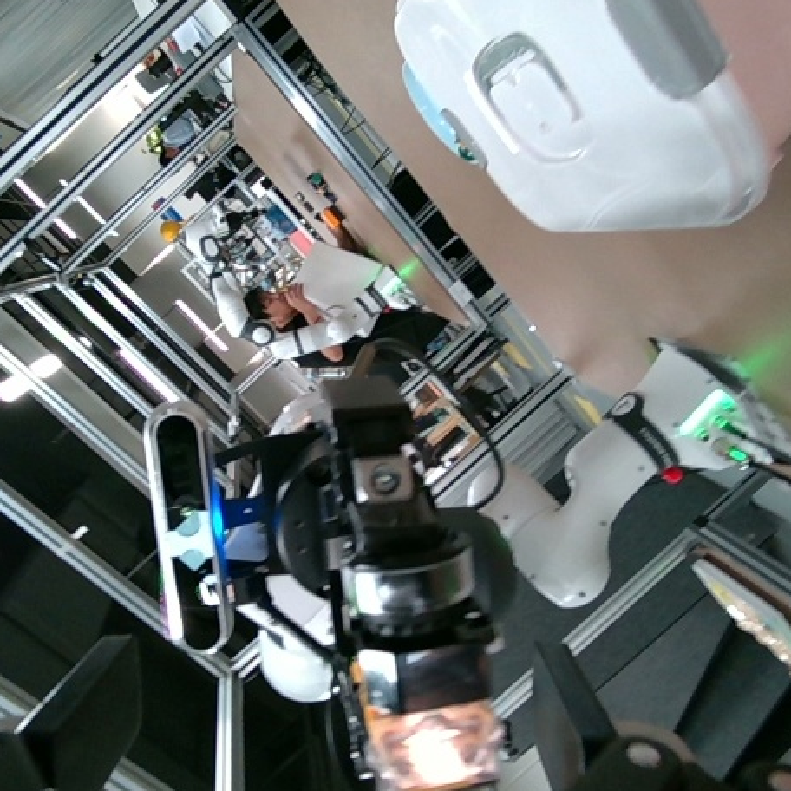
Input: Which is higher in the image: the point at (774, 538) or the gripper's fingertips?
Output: The point at (774, 538).
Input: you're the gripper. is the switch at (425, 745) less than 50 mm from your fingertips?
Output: No.
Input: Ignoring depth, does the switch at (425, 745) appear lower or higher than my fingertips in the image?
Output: Lower.
